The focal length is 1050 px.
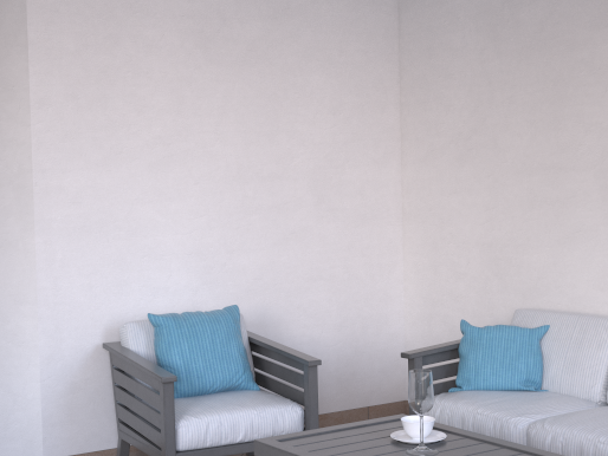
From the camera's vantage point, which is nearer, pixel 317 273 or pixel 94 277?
pixel 94 277

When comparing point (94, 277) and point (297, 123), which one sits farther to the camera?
point (297, 123)

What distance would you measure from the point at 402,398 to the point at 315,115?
5.90 feet

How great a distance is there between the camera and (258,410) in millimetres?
4794

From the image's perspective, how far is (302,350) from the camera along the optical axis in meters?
5.93

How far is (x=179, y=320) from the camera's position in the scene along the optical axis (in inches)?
200

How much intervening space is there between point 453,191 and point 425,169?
274 millimetres

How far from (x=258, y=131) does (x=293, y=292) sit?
0.92 metres

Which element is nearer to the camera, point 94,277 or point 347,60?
point 94,277

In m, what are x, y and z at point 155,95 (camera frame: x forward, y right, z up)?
(5.39, -0.77, 0.69)

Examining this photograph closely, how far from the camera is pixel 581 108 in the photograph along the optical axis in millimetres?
5174

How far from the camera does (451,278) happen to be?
5991 mm

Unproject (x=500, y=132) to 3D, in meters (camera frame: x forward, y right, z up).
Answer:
(5.62, 1.04, 0.51)

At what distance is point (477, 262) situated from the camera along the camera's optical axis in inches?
229

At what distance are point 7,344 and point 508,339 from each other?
243cm

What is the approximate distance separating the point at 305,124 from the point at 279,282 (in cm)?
90

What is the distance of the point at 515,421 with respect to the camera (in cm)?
453

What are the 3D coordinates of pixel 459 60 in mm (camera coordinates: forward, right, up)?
(5865, 860, 928)

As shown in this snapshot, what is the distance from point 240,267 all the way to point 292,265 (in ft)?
1.11

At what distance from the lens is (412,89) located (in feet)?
20.4

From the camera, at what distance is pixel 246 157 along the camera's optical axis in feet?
18.7
